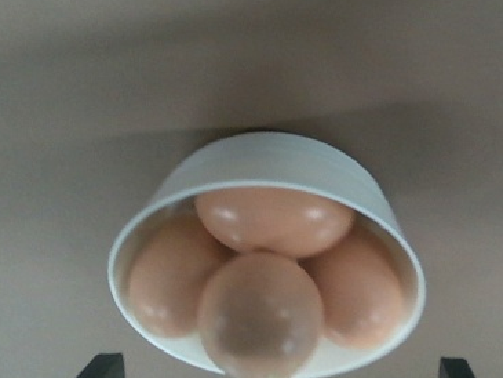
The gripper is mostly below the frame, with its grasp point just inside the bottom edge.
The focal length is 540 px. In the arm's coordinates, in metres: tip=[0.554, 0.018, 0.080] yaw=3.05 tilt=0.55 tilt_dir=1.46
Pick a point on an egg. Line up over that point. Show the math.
Egg: pixel (285, 221)
Going straight down, the gripper lands at: (288, 333)
Gap right in the image ≈ -0.001 m
Gap up in the image ≈ 0.023 m
Image right, in the arm's axes = (cos(yaw), sin(yaw)) = (cos(3.05), sin(3.05)) = (-0.996, 0.091)
Image up, in the arm's axes = (-sin(yaw), cos(yaw)) = (-0.091, -0.996)
Move = gap right × image right + gap up × image up = -0.001 × (-0.996, 0.091) + 0.023 × (-0.091, -0.996) = (-0.001, -0.023) m
Goal = tip + move = (0.554, 0.018) + (-0.001, -0.023) = (0.553, -0.005) m
Distance to move = √((-0.001)² + (-0.023)²) = 0.023 m
Already lined up (within 0.02 m)? 0.023 ≥ 0.02, so no
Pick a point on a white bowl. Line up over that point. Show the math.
White bowl: pixel (265, 157)
Going straight down, the gripper lands at: (288, 333)
Gap right in the image ≈ -0.009 m
Gap up in the image ≈ 0.039 m
Image right, in the arm's axes = (cos(yaw), sin(yaw)) = (cos(3.05), sin(3.05)) = (-0.996, 0.091)
Image up, in the arm's axes = (-sin(yaw), cos(yaw)) = (-0.091, -0.996)
Move = gap right × image right + gap up × image up = -0.009 × (-0.996, 0.091) + 0.039 × (-0.091, -0.996) = (0.005, -0.040) m
Goal = tip + move = (0.554, 0.018) + (0.005, -0.040) = (0.559, -0.022) m
Distance to move = √(0.005² + (-0.040)²) = 0.040 m
Already lined up (within 0.02 m)? 0.040 ≥ 0.02, so no
